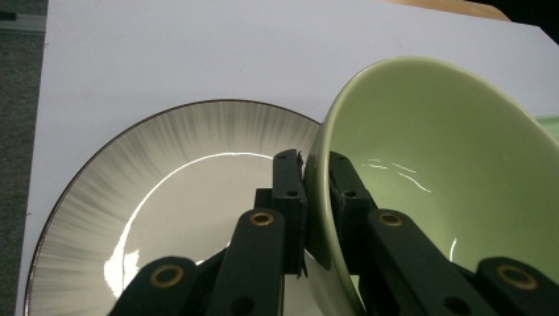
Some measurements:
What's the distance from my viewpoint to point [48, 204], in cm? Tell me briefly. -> The depth is 14.4 centimeters.
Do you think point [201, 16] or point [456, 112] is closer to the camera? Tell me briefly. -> Pretty sure it's point [456, 112].
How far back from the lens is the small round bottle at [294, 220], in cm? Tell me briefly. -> No small round bottle in view, so I can't say.
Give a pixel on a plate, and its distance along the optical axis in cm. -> [158, 183], 16.0 centimeters
